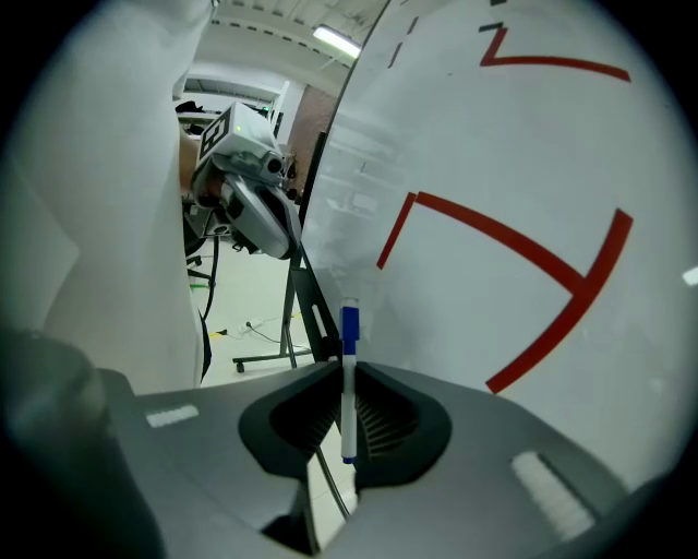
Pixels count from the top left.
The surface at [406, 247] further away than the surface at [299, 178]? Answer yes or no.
No.
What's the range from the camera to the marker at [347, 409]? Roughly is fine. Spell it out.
Four inches.
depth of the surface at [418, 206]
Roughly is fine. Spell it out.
Five inches.
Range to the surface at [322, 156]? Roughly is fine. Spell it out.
Fourteen inches.
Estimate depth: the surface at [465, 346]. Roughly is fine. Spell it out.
Four inches.
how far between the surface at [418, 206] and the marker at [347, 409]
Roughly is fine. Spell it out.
Six inches.
